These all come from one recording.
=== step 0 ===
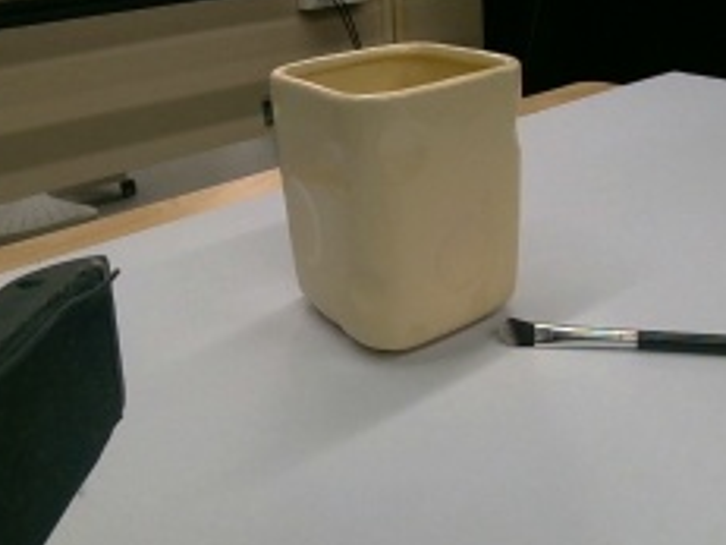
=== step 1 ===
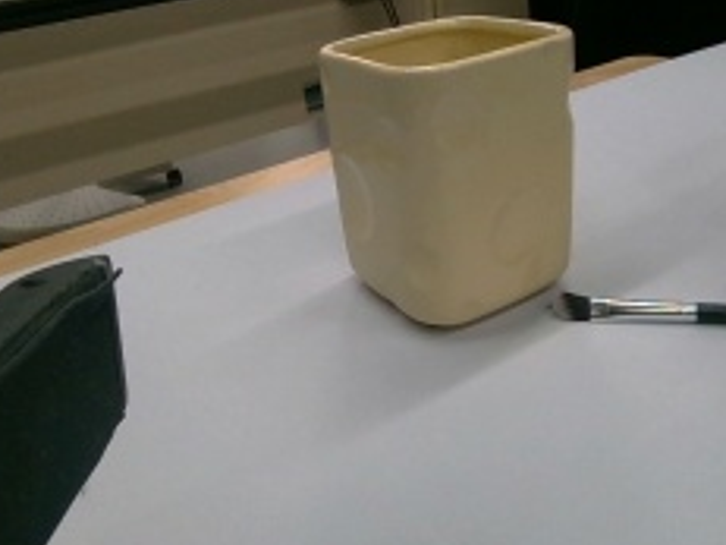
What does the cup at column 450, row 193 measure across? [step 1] 9.6 cm
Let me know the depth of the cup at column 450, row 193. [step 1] 24.8 cm
